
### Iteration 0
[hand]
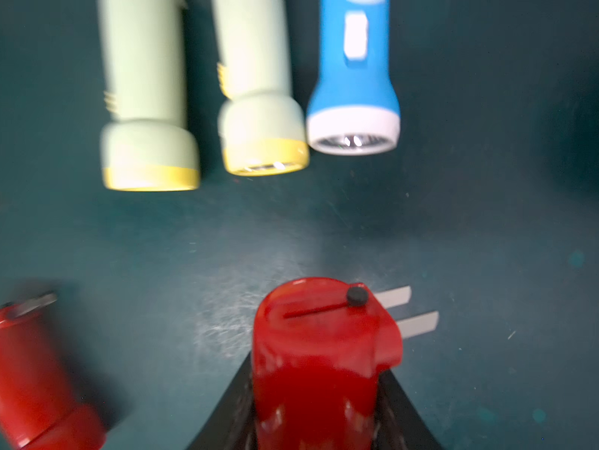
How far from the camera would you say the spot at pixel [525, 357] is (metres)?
The depth is 0.165 m.

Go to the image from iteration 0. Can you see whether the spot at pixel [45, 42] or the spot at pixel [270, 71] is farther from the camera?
The spot at pixel [45, 42] is the farther one.

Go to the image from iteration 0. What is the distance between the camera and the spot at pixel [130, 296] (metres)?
Around 0.201 m.


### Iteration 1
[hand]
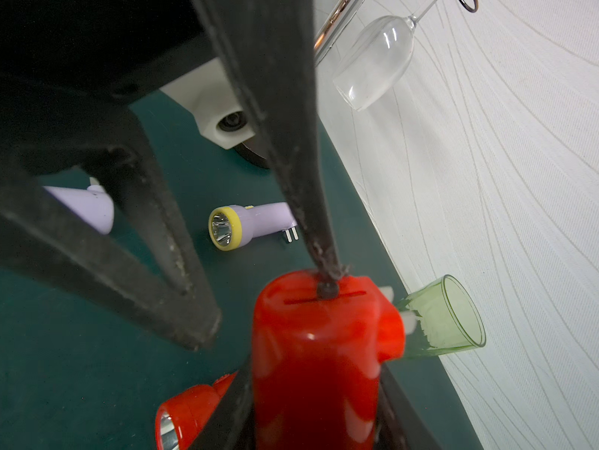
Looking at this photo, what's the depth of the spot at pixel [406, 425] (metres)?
Around 0.066 m.

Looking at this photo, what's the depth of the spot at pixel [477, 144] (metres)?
Close to 0.451 m.

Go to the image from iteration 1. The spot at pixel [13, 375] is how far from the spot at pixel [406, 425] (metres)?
It comes to 0.234 m.

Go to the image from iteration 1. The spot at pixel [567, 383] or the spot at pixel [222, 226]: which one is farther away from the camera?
The spot at pixel [567, 383] lies farther out.


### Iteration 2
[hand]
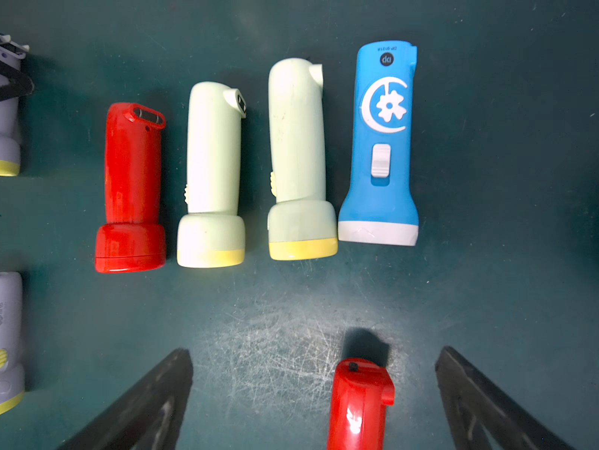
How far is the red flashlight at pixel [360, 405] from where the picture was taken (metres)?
0.153 m.

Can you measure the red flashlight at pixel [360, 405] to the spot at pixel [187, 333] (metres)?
I get 0.155 m.

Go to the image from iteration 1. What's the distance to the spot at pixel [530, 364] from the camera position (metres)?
0.409 m.

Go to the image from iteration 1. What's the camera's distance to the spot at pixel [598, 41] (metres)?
The spot at pixel [598, 41] sits about 0.336 m away.

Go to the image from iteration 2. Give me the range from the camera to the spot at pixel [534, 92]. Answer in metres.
0.155 m, roughly.

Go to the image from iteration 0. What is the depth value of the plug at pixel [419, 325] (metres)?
It's 0.172 m away.

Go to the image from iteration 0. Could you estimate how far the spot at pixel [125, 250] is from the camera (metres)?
Depth: 0.197 m.

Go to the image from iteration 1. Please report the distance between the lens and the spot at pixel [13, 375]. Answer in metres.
It's 0.167 m away.

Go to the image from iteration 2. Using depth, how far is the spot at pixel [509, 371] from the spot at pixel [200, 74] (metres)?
Looks like 0.312 m.

